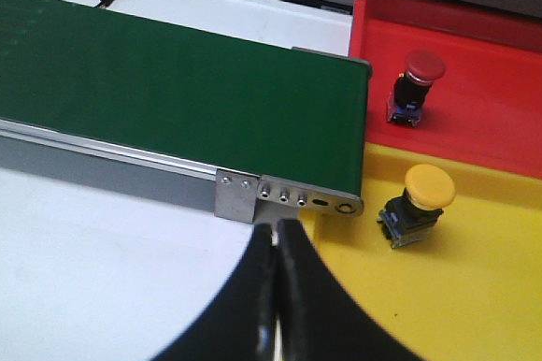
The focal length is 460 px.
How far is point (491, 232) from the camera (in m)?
0.413
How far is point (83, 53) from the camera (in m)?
0.401
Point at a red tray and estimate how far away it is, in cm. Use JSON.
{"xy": [500, 110], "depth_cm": 51.2}
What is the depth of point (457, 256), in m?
0.395
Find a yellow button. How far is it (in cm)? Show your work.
Position in the image: (430, 185)
Edges: (422, 164), (437, 208)
Size in pixels = sqrt((437 - 422)**2 + (208 - 164)**2) = 46 px
True size ~ 3.6 cm
Depth = focal length * true size / size in pixels = 460 * 3.6 / 46 = 36.0 cm
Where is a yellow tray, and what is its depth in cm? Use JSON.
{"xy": [481, 293], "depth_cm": 37.6}
